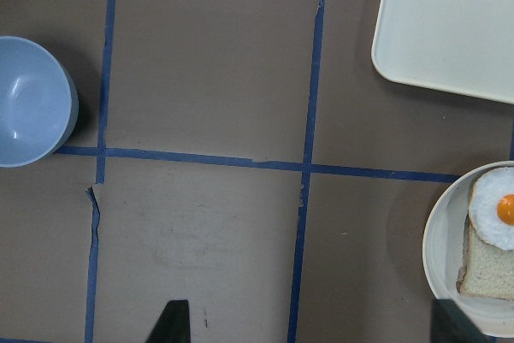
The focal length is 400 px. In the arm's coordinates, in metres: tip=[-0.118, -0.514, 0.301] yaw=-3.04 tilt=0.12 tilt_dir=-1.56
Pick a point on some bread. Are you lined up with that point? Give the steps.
Bread: at (493, 272)
Spot straight below the gripper: (286, 218)
Offset right in the image ≈ 0.233 m
Offset up in the image ≈ -0.064 m
Image right, in the arm's axes = (cos(yaw), sin(yaw)) = (cos(-3.04), sin(-3.04)) = (-0.995, -0.101)
Image up, in the arm's axes = (-sin(yaw), cos(yaw)) = (0.101, -0.995)
Move = offset right × image right + offset up × image up = 0.233 × (-0.995, -0.101) + (-0.064) × (0.101, -0.995) = (-0.238, 0.040) m
Target = tip + move = (-0.118, -0.514) + (-0.238, 0.040) = (-0.356, -0.474) m
Distance to move = √((-0.238)² + 0.040²) = 0.241 m
Lined up (within 0.02 m)? 0.241 ≥ 0.02, so no
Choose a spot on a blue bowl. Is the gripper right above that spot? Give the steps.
Blue bowl: at (38, 97)
Spot straight below the gripper: (286, 218)
Offset right in the image ≈ -0.282 m
Offset up in the image ≈ 0.145 m
Image right, in the arm's axes = (cos(yaw), sin(yaw)) = (cos(-3.04), sin(-3.04)) = (-0.995, -0.101)
Image up, in the arm's axes = (-sin(yaw), cos(yaw)) = (0.101, -0.995)
Move = offset right × image right + offset up × image up = -0.282 × (-0.995, -0.101) + 0.145 × (0.101, -0.995) = (0.295, -0.116) m
Target = tip + move = (-0.118, -0.514) + (0.295, -0.116) = (0.177, -0.630) m
Distance to move = √(0.295² + (-0.116)²) = 0.317 m
Lined up (within 0.02 m)? 0.317 ≥ 0.02, so no
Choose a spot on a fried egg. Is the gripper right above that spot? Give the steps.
Fried egg: at (508, 204)
Spot straight below the gripper: (286, 218)
Offset right in the image ≈ 0.243 m
Offset up in the image ≈ 0.014 m
Image right, in the arm's axes = (cos(yaw), sin(yaw)) = (cos(-3.04), sin(-3.04)) = (-0.995, -0.101)
Image up, in the arm's axes = (-sin(yaw), cos(yaw)) = (0.101, -0.995)
Move = offset right × image right + offset up × image up = 0.243 × (-0.995, -0.101) + 0.014 × (0.101, -0.995) = (-0.240, -0.038) m
Target = tip + move = (-0.118, -0.514) + (-0.240, -0.038) = (-0.358, -0.552) m
Distance to move = √((-0.240)² + (-0.038)²) = 0.243 m
Lined up (within 0.02 m)? 0.243 ≥ 0.02, so no
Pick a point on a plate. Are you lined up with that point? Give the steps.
Plate: at (499, 317)
Spot straight below the gripper: (286, 218)
Offset right in the image ≈ 0.245 m
Offset up in the image ≈ -0.119 m
Image right, in the arm's axes = (cos(yaw), sin(yaw)) = (cos(-3.04), sin(-3.04)) = (-0.995, -0.101)
Image up, in the arm's axes = (-sin(yaw), cos(yaw)) = (0.101, -0.995)
Move = offset right × image right + offset up × image up = 0.245 × (-0.995, -0.101) + (-0.119) × (0.101, -0.995) = (-0.256, 0.094) m
Target = tip + move = (-0.118, -0.514) + (-0.256, 0.094) = (-0.374, -0.420) m
Distance to move = √((-0.256)² + 0.094²) = 0.273 m
Lined up (within 0.02 m)? 0.273 ≥ 0.02, so no
